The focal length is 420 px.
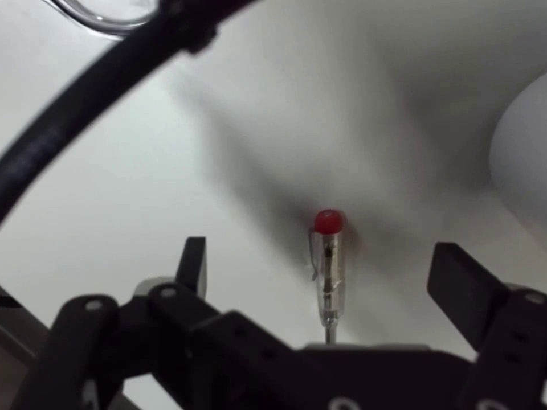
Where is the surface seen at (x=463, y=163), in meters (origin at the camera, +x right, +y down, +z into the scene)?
(0.103, -0.023, 0.237)

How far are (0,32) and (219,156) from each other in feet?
0.412

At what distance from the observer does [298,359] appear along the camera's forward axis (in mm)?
83

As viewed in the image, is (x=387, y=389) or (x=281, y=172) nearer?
(x=387, y=389)

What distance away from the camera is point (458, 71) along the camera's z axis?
0.219 meters

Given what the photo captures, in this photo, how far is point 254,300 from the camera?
26.9 cm

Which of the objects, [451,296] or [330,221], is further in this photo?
[330,221]

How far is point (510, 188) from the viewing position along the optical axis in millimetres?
214

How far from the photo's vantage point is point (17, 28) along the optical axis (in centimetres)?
20.0

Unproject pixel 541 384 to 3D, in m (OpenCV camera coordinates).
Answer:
(0.050, 0.034, 0.082)

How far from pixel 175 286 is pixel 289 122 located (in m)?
0.133

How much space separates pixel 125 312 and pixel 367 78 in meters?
0.167

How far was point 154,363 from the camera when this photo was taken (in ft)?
0.374

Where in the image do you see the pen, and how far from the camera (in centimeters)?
[331,273], 25.1 centimeters

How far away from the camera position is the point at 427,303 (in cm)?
27.3

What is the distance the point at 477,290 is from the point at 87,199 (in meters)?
0.202

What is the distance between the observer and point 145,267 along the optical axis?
257 mm

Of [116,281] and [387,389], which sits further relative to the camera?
[116,281]
